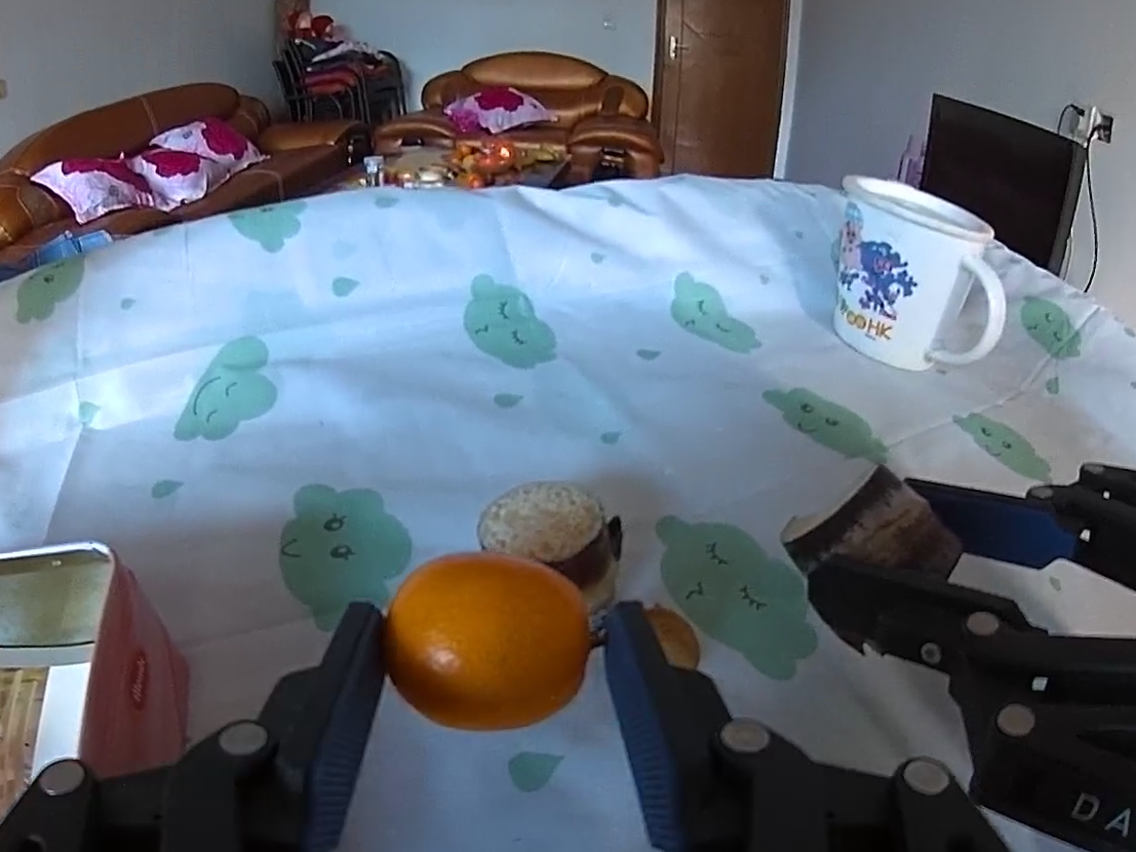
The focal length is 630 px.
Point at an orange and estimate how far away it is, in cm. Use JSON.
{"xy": [486, 635], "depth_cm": 10.5}
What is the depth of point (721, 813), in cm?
6.5
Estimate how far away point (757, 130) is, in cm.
349.3
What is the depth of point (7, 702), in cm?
14.2
